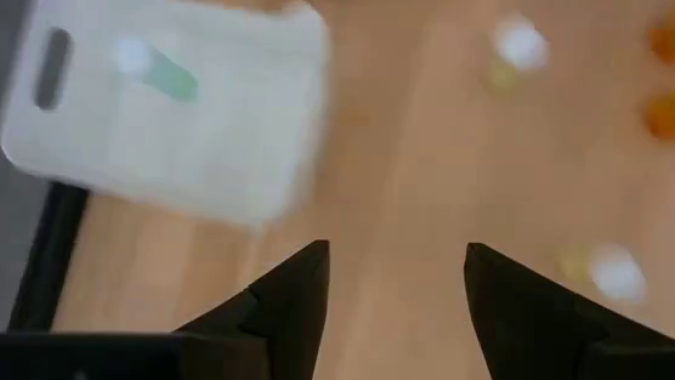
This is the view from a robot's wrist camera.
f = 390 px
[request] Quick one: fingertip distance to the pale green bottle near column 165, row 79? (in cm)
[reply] 25.3
